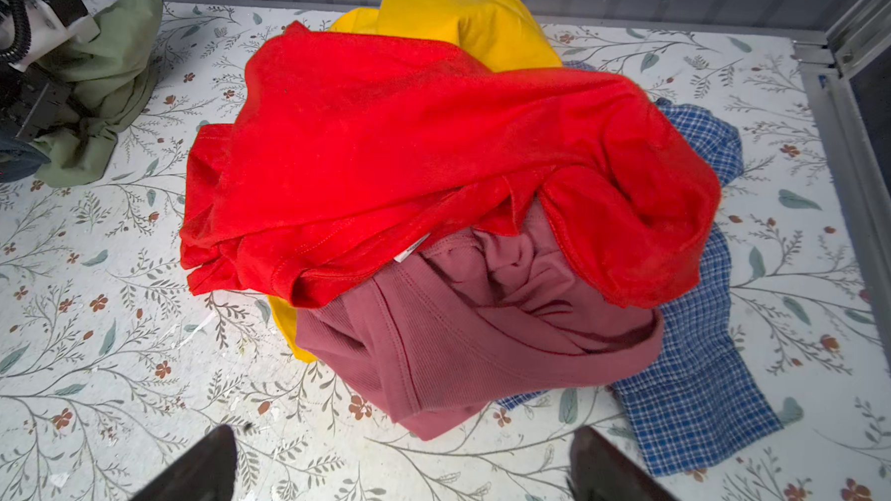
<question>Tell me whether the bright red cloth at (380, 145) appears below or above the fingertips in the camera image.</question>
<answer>In the camera image, the bright red cloth at (380, 145) is above the fingertips.</answer>
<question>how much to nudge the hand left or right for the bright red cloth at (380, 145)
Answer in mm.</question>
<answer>Around 13 millimetres to the left.</answer>
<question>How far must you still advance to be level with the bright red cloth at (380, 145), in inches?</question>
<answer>5.8 inches ahead.</answer>
